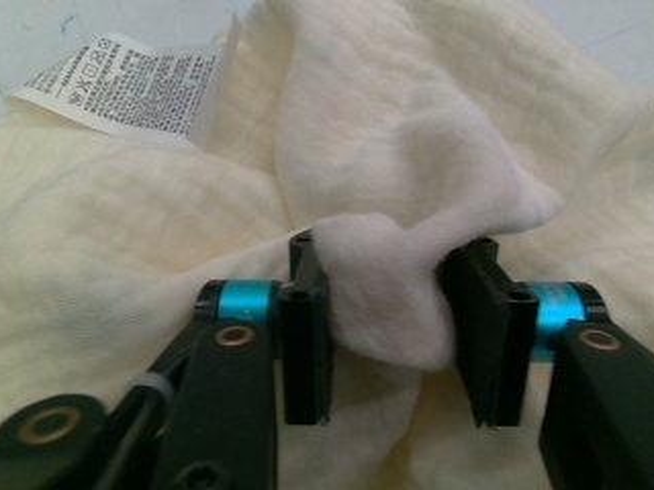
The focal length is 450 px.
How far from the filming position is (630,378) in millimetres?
60

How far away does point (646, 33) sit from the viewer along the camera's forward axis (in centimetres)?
13.8

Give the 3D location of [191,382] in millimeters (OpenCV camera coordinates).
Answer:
(-19, 19, 62)

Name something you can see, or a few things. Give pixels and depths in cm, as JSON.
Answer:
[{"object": "white care label", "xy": [121, 84], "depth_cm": 15.0}, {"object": "cloth", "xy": [403, 154], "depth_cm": 11.1}]

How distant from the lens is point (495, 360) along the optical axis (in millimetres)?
74

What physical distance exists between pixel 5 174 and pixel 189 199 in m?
0.053

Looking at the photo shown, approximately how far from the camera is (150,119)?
13.5cm

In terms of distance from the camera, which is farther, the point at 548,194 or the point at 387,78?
the point at 387,78

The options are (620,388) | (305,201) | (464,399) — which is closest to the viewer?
(620,388)

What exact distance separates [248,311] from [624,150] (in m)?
0.096

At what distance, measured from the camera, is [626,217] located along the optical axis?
0.099 m

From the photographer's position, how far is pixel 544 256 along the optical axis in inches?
3.87

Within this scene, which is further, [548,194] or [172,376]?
[548,194]

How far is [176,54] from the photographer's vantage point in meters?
0.153

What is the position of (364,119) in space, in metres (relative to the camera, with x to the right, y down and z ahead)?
(0.010, -0.034, 0.121)

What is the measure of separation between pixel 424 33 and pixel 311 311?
95 millimetres

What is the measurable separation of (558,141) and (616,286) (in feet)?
0.124

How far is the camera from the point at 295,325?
0.250 ft
